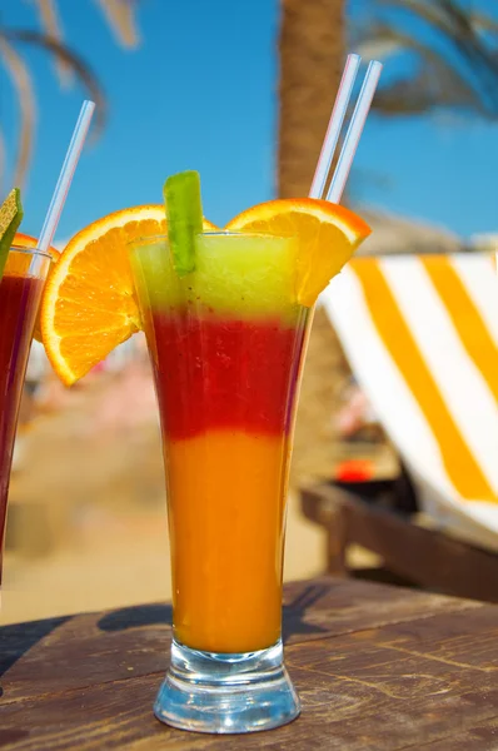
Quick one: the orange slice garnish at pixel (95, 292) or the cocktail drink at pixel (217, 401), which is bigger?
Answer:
The cocktail drink is the bigger object.
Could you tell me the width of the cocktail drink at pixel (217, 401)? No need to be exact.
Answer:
9 cm, roughly.
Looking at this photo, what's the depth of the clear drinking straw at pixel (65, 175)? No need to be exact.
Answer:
Its depth is about 56 cm.
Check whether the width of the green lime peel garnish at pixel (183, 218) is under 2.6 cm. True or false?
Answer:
true
